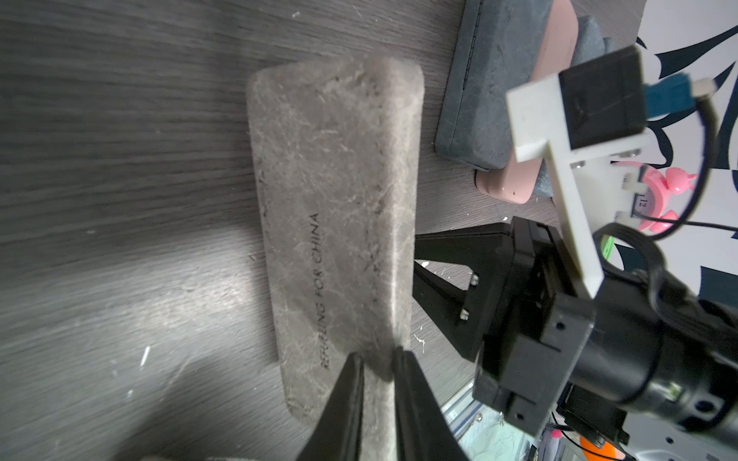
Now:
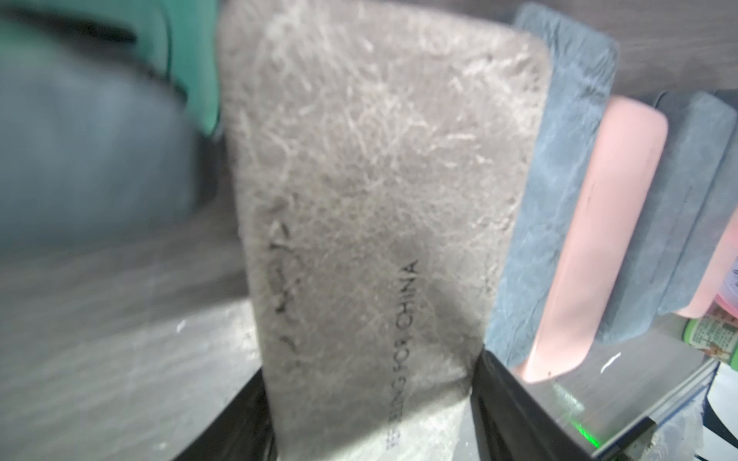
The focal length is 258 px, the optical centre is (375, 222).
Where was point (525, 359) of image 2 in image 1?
[505, 164]
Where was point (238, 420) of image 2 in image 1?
on the gripper
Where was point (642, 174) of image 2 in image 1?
[568, 54]
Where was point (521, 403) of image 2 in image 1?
on the gripper
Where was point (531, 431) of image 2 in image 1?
on the gripper
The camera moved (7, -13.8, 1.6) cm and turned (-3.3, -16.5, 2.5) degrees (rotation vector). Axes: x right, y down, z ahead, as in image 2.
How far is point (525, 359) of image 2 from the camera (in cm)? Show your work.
Match in image 1: (505, 164)
Lens distortion: small, but non-square pixels can throw off triangulation
Depth ≈ 15.4 cm
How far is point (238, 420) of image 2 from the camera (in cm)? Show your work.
Match in image 1: it moves with the camera, so can't triangulate
Depth ≈ 6.6 cm
